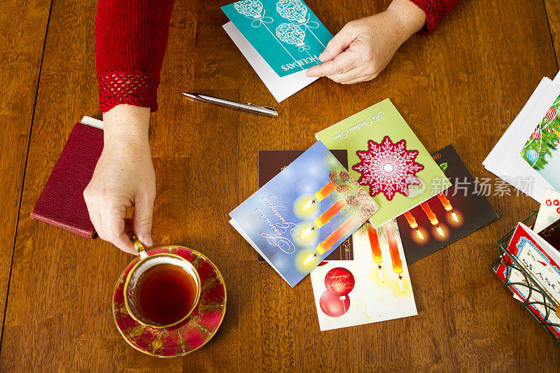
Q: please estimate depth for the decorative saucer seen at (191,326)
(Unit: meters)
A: Approx. 0.63 meters
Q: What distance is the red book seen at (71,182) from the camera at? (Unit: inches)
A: Approx. 27 inches
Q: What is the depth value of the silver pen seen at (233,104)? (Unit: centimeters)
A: Approx. 75 centimeters
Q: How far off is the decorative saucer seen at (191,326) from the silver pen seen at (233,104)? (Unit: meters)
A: Approx. 0.33 meters
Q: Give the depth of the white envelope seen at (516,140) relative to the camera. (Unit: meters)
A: Approx. 0.73 meters
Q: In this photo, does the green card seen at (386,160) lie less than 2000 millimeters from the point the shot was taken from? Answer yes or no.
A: Yes
